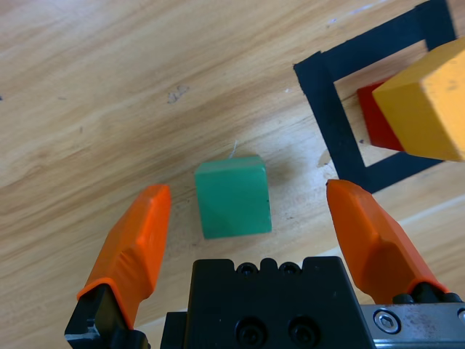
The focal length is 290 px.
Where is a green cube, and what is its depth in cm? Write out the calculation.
Location: (232, 196)
Opposite edges: (198, 200), (268, 192)
Size in the image = √((268 − 198)² + (200 − 192)²) = 70 px
True size ≈ 3.9 cm
Distance = focal length × true size ÷ size in the image = 290 × 3.9 ÷ 70 = 16.2 cm
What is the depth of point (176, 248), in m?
0.211
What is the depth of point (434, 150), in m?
0.131
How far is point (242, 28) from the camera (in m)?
0.182
